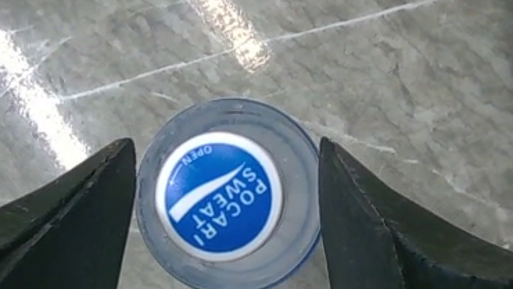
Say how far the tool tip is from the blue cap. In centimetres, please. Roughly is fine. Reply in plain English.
3 cm from the fingertips.
